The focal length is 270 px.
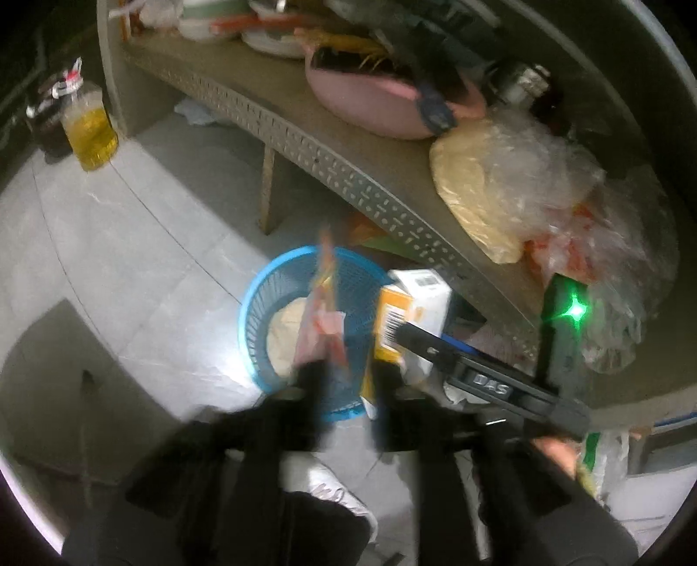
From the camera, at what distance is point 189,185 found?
587 mm

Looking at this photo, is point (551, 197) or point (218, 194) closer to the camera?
point (551, 197)

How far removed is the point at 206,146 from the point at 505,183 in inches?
30.22

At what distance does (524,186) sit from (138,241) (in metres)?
0.75

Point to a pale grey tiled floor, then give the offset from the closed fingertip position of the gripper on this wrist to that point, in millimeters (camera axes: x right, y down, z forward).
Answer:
(144,244), offset (-492, -112, 369)

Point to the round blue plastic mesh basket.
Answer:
(279,322)

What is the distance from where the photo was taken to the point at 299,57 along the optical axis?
326 mm

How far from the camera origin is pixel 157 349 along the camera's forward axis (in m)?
0.44

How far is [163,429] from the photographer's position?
1.254ft

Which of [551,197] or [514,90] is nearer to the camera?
[551,197]

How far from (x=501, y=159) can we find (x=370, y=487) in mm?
659

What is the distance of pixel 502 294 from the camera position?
11.29 inches

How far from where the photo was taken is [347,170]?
294 mm

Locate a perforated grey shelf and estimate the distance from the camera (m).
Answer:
[349,174], 0.297 m

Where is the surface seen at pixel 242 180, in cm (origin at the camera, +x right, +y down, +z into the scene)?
(-28.5, -25.7, 63.7)

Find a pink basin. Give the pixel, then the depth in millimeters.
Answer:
(375,105), 252 millimeters

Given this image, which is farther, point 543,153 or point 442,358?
point 543,153

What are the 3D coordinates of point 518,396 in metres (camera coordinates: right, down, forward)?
(0.108, 0.076, 0.133)

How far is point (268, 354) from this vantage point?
466 mm

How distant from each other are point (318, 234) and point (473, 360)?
1.768 feet

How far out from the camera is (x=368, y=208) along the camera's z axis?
32.3 centimetres
